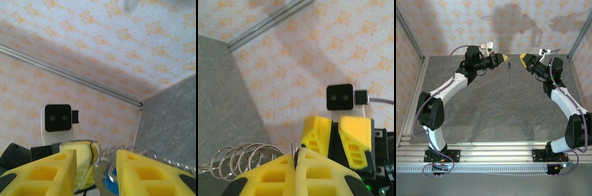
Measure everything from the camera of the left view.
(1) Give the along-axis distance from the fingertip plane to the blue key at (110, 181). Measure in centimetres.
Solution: Still 2.6 cm.
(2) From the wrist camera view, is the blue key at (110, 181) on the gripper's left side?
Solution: No
